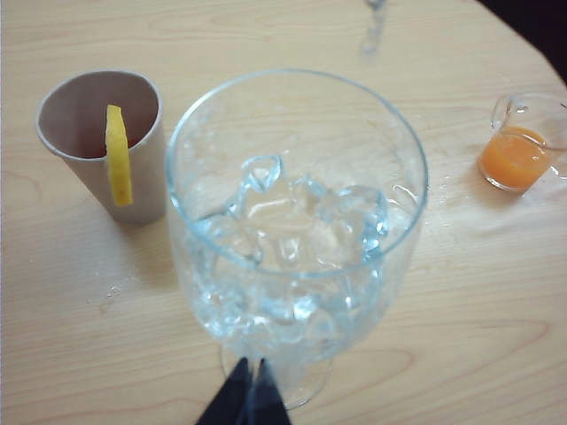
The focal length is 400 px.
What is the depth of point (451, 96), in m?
0.404
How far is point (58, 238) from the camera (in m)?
0.301
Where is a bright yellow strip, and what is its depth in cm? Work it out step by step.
Location: (117, 155)
Edges: (112, 104), (122, 205)
Size in the image = √((122 − 112)² + (205 − 104)²) = 101 px
True size ≈ 5.4 cm
Distance from the camera = focal length × true size / size in the image = 400 × 5.4 / 101 = 21.4 cm
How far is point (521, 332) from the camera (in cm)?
28.3
